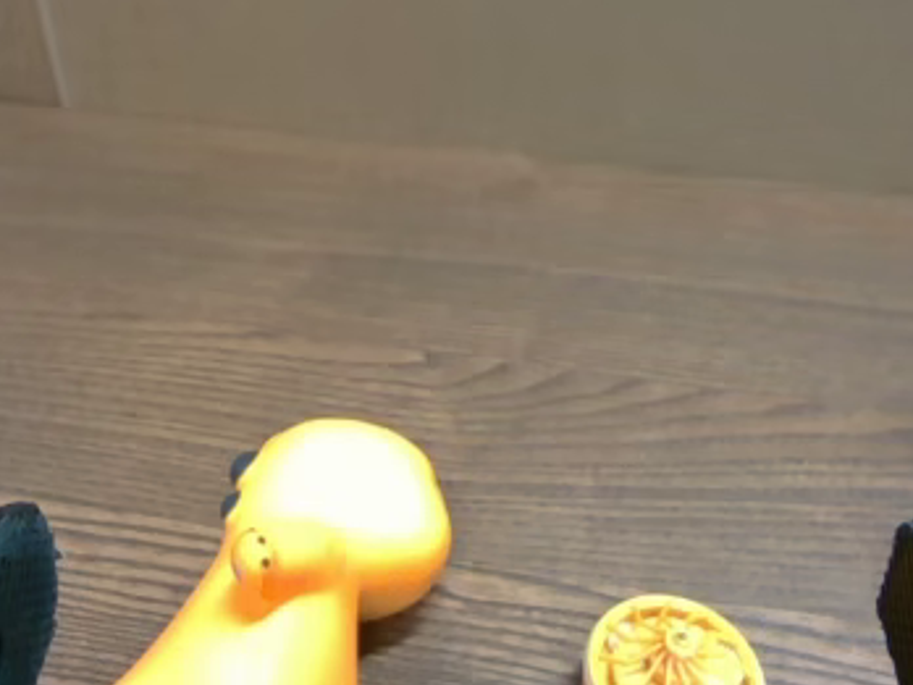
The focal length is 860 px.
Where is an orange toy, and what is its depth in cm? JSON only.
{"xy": [334, 541], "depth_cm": 23.2}
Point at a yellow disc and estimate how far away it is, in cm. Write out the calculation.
Location: (667, 654)
Opposite edges: (586, 656), (754, 656)
Apparent size = 754 − 586 = 168 px
Physical size ≈ 4.9 cm
Depth = focal length × physical size ÷ apparent size = 860 × 4.9 ÷ 168 = 25.1 cm
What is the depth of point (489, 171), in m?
0.593
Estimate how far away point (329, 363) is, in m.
0.399
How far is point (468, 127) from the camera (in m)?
0.616
